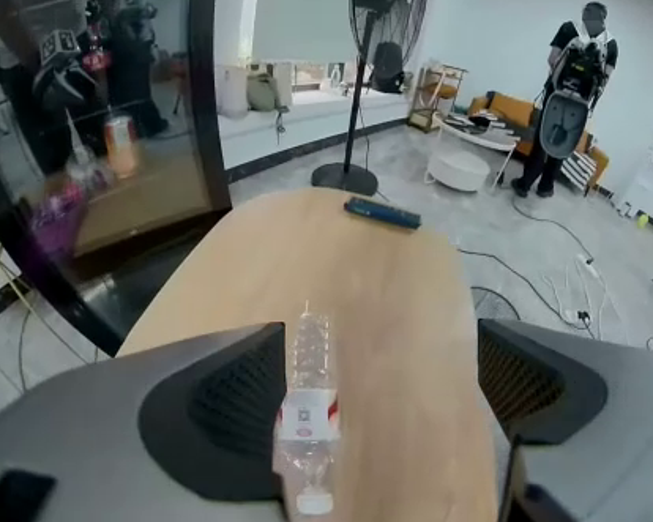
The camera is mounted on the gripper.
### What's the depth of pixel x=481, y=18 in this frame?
1.52 m

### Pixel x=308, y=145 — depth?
1.58 m

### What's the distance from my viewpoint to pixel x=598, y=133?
1.42 m

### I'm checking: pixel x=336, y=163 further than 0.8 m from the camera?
yes

